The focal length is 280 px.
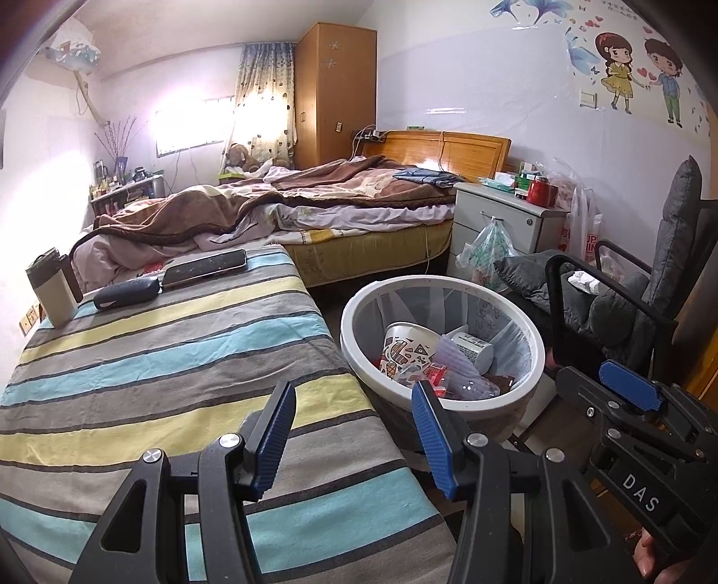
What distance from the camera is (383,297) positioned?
376mm

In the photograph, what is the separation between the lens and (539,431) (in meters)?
0.675

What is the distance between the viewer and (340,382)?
23.6 centimetres

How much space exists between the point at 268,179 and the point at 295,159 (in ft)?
3.730

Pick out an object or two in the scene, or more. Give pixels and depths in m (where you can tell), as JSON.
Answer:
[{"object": "thermos", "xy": [52, 290]}, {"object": "phone", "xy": [204, 267], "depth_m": 0.418}, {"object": "striped cloth table", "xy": [157, 360], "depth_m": 0.249}, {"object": "bed", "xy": [314, 202], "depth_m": 0.988}, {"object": "patterned paper cup", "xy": [404, 348], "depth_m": 0.293}, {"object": "nightstand", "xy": [507, 219], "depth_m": 0.800}]

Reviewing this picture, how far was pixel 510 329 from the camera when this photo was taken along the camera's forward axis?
334 millimetres

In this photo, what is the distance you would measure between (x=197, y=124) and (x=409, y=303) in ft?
9.583

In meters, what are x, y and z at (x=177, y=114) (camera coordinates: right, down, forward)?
(-1.769, -1.977, 1.737)

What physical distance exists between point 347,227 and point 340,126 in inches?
63.45

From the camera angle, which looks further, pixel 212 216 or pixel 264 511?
pixel 212 216

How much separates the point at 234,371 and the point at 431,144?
5.701 feet

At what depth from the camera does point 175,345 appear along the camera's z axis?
0.272m

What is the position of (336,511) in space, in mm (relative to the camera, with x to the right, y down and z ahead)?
(-13, 124, 144)

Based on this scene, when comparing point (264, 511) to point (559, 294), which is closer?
point (264, 511)

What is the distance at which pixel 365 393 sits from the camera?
23.8 centimetres

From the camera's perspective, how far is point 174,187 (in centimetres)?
213.6

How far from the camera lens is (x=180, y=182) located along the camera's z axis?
7.038 ft

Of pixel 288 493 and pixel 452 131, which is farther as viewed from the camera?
pixel 452 131
